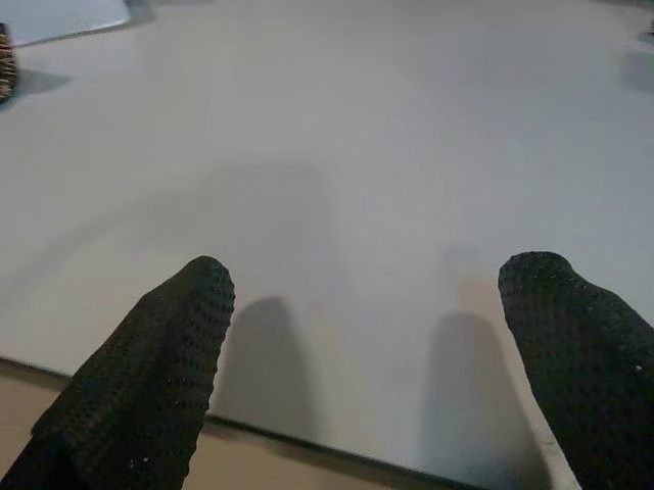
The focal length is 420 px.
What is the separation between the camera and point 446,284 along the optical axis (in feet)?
0.40

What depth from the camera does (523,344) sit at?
0.288ft

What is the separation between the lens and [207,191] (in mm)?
149

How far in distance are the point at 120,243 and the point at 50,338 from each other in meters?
0.04

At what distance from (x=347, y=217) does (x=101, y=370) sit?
0.09 m

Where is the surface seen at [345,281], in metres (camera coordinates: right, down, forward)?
(0.005, 0.011, 0.124)

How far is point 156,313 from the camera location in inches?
2.79

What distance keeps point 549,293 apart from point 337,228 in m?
0.07

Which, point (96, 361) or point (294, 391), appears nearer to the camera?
point (96, 361)

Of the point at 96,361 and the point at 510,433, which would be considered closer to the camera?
the point at 96,361

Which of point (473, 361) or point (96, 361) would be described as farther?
point (473, 361)

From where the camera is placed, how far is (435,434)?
0.10 metres

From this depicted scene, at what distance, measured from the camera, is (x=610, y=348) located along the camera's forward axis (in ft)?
0.20

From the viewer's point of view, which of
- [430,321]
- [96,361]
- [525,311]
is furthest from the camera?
[430,321]

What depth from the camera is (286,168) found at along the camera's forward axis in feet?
0.52

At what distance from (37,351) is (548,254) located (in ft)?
0.42

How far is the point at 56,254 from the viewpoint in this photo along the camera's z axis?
0.427 feet

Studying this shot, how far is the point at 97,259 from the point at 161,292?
6.4 cm

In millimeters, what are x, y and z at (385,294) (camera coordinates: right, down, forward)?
(16, 14, 121)

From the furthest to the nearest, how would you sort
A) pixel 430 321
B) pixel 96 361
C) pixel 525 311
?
1. pixel 430 321
2. pixel 525 311
3. pixel 96 361

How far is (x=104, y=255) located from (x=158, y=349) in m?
0.08

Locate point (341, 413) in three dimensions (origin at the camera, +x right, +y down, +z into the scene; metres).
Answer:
(0.003, 0.040, 0.099)

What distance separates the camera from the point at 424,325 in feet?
0.37
